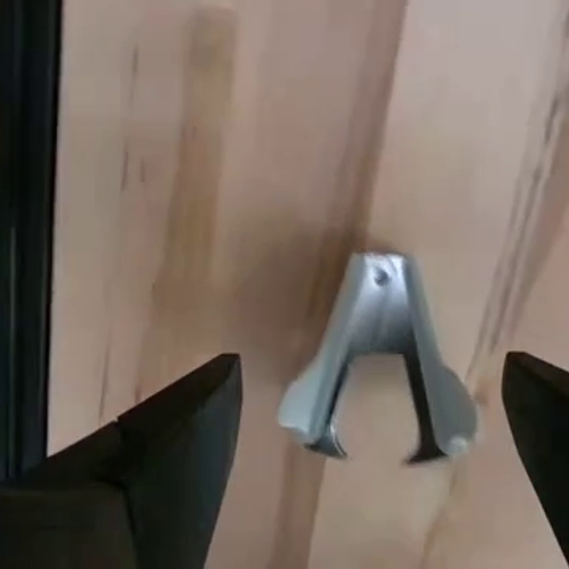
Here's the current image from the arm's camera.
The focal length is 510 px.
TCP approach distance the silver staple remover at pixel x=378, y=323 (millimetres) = 29
